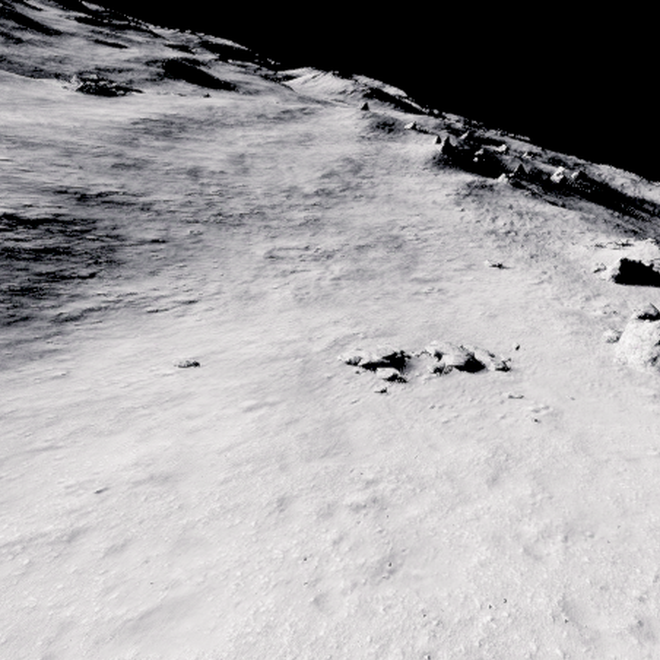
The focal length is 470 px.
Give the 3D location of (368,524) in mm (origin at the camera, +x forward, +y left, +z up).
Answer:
(10348, -890, -4158)

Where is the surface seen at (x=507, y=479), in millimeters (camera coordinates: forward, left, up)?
(11647, -4492, -3716)

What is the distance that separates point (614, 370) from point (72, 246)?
30142mm

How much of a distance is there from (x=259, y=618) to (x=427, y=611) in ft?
9.31

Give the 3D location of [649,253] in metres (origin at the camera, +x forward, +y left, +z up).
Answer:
(43.25, -31.69, 7.62)

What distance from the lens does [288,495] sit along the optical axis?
1141 centimetres

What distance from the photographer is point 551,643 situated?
7.48 meters

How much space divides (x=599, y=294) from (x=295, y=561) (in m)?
34.2

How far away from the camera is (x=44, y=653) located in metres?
8.00

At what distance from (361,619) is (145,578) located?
407 cm

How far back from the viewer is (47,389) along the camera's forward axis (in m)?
16.5

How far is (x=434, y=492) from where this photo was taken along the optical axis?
11.3 meters

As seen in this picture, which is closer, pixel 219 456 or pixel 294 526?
pixel 294 526

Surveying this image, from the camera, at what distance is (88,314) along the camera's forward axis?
22.7m

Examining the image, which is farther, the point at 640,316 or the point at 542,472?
the point at 640,316

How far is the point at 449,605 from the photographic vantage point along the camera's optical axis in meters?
8.28

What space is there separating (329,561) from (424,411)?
7044 mm

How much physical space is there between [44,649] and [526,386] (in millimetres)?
15337

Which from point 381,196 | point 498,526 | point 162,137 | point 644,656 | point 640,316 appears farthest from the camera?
point 162,137

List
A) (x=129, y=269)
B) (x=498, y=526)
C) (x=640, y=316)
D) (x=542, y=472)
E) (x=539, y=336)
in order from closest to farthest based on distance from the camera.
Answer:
(x=498, y=526) → (x=542, y=472) → (x=640, y=316) → (x=539, y=336) → (x=129, y=269)

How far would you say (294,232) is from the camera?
43966 millimetres

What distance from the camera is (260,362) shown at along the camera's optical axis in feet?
63.9

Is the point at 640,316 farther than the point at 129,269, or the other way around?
the point at 129,269
